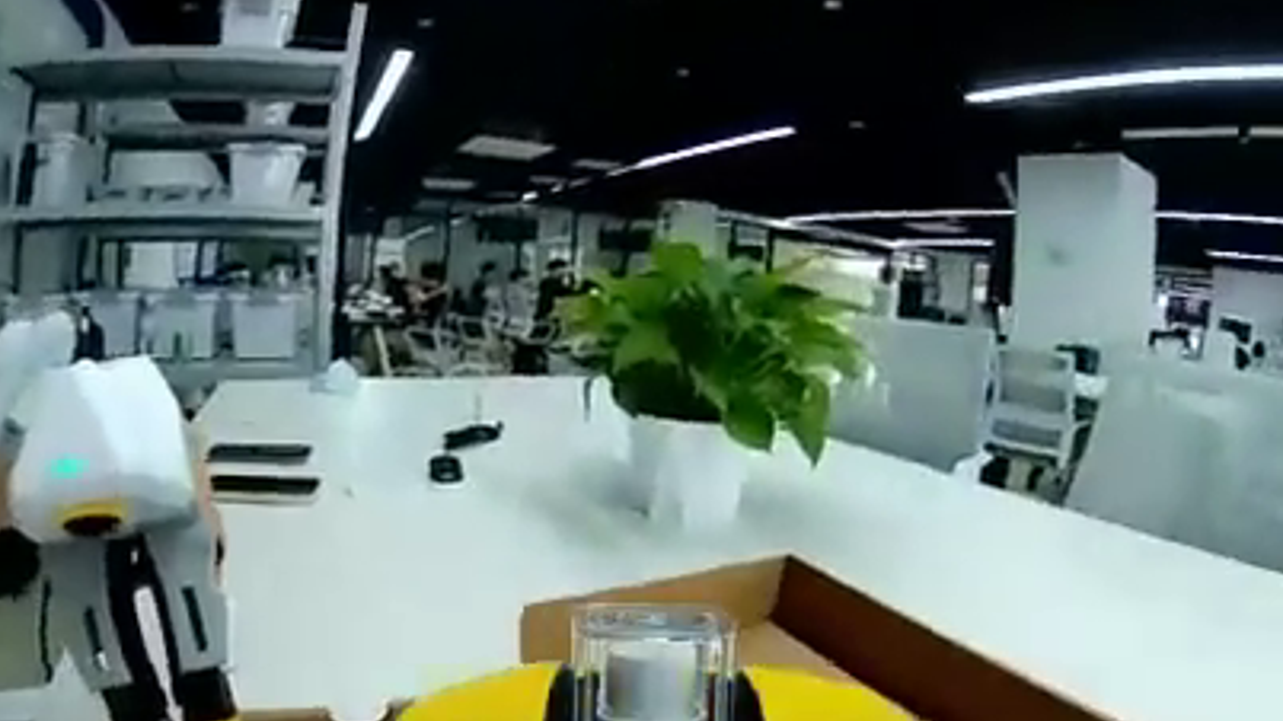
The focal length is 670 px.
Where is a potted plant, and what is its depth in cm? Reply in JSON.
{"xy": [719, 355], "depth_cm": 73.4}
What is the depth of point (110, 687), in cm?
18.0
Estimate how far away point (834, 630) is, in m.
0.319
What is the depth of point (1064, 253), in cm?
471.4
